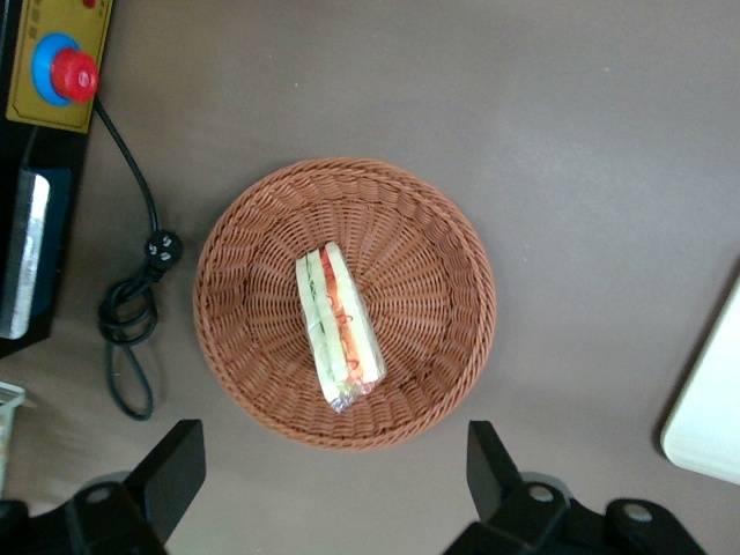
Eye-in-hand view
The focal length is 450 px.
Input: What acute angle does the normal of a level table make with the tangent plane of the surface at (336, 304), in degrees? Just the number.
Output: 53
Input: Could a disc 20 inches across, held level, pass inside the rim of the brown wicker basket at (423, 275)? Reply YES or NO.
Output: NO
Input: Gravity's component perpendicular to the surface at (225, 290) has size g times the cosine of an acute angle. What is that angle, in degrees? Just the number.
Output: 60
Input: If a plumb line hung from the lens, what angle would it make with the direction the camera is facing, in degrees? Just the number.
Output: 12
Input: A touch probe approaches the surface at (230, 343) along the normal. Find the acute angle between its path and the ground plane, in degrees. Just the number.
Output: 30
